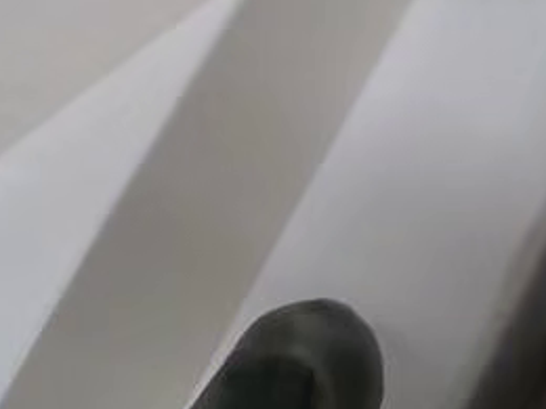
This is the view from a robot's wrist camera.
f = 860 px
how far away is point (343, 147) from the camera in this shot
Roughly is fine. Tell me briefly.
Around 6 inches.
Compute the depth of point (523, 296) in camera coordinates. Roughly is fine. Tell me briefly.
Roughly 3 inches from the viewpoint.
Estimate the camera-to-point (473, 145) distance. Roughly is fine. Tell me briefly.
The depth is 5 inches.
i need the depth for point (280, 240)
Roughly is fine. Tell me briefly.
Point (280, 240) sits about 6 inches away.
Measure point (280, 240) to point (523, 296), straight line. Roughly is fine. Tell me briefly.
The distance is about 2 inches.
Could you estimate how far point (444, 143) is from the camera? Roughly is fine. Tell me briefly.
5 inches.
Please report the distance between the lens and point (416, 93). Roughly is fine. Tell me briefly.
Somewhere near 6 inches.
